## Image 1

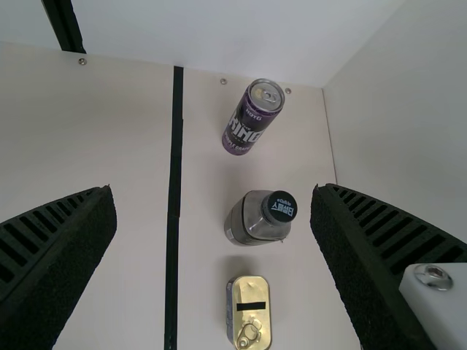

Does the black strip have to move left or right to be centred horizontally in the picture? right
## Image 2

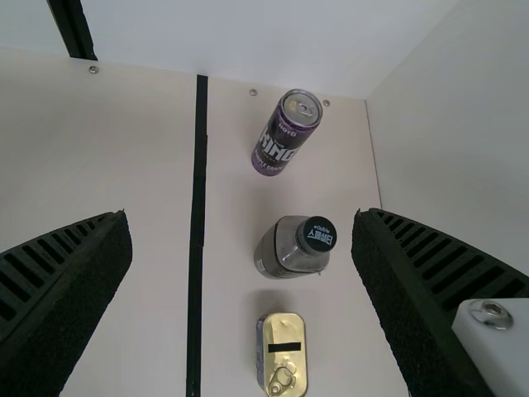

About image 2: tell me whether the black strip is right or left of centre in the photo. left
